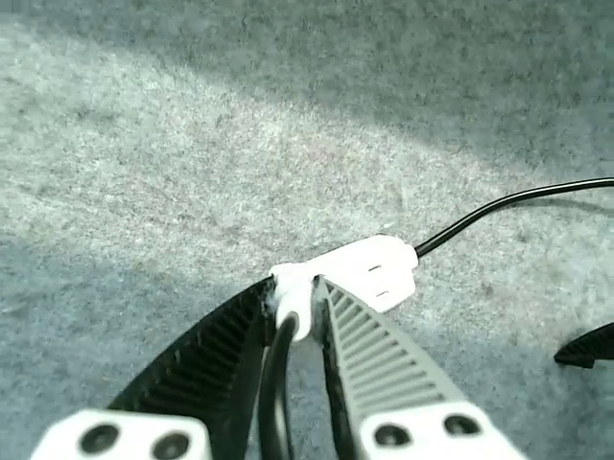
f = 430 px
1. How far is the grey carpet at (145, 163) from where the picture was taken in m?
0.171
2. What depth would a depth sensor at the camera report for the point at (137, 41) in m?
0.166
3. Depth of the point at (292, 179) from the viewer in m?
0.184
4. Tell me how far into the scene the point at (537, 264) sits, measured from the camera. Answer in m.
0.216
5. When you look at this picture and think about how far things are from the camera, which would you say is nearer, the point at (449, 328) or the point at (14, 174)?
point at (14, 174)
